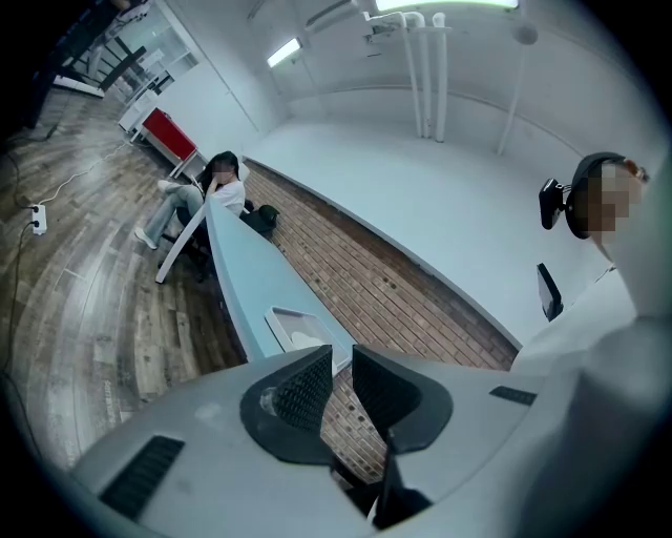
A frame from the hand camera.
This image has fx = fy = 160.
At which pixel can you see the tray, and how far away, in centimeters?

[289, 321], 46.6 cm

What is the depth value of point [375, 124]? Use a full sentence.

In camera coordinates, point [375, 124] has a depth of 174.7 cm.

